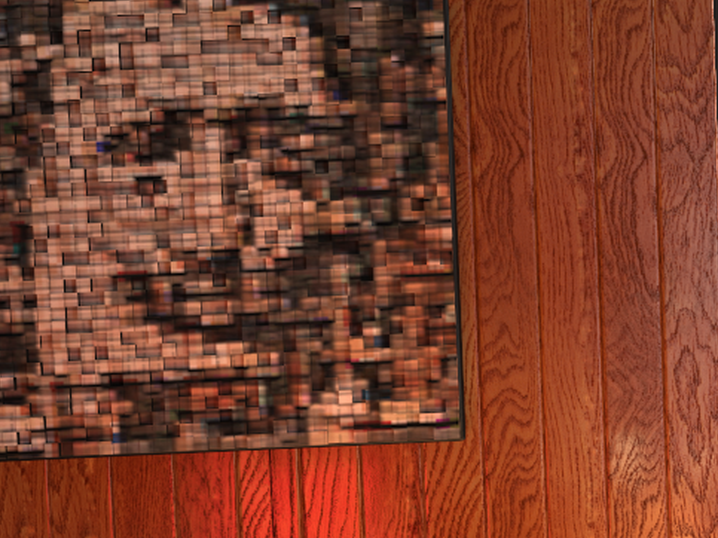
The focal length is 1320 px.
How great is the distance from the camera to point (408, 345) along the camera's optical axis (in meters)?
2.46

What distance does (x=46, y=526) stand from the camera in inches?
101

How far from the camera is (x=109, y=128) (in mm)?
2485

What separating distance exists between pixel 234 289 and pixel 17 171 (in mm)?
447

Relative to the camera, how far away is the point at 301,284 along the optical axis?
247cm

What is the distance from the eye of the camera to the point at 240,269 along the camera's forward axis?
2.48 metres

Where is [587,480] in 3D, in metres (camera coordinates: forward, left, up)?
(2.52, -0.44, -0.41)

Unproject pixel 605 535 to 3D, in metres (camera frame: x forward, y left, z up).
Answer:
(2.52, -0.48, -0.52)

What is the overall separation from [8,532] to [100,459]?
224 millimetres

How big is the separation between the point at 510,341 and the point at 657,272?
0.31 m

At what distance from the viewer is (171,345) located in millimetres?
2482

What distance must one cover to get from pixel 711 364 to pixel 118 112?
1.22 meters

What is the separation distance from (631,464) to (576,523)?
16cm

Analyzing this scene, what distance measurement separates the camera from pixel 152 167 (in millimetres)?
2479

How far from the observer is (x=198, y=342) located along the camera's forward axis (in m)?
2.48

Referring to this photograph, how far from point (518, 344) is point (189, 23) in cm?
86

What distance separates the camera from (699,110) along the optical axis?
2503mm

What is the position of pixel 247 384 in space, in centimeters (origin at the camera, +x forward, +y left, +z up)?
(249, 21, -22)
